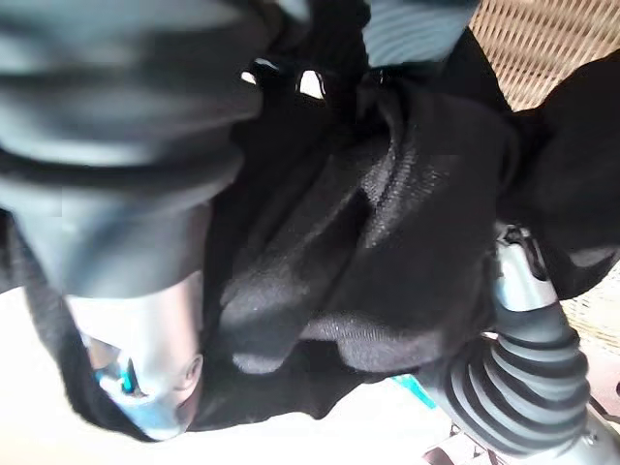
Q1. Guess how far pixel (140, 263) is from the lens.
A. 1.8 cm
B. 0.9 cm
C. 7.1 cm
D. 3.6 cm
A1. C

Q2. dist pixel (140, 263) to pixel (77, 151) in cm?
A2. 2.7 cm

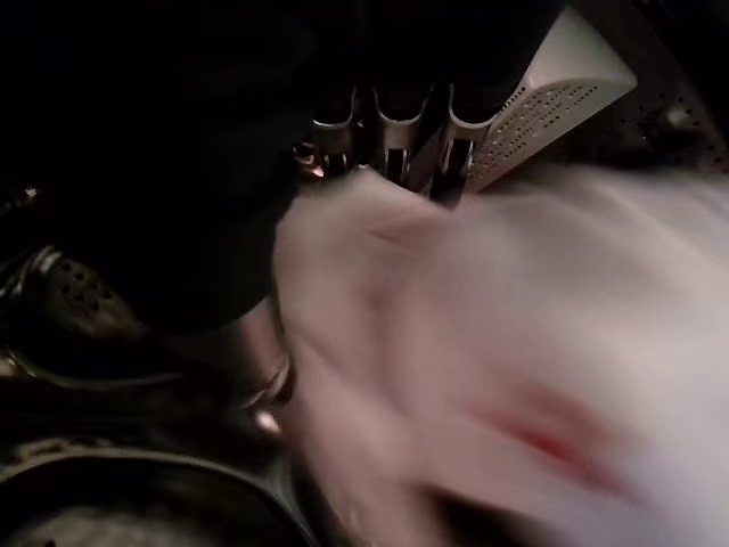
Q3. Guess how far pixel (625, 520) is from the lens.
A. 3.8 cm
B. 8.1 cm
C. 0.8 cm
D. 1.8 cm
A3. B

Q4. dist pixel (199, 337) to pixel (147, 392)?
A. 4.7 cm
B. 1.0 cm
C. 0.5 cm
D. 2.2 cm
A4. A

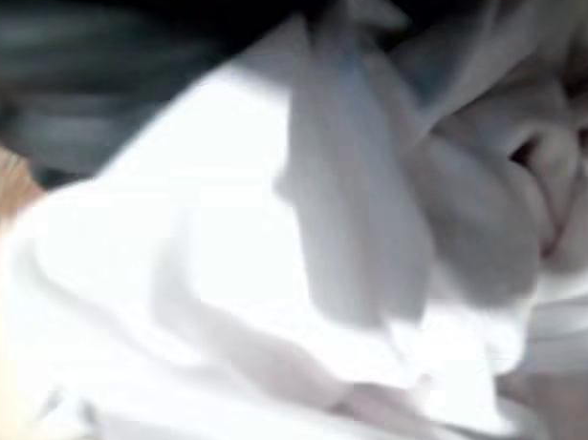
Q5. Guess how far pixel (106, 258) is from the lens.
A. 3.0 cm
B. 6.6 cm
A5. B

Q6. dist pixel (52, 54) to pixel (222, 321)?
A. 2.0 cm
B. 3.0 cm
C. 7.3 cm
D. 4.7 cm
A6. C

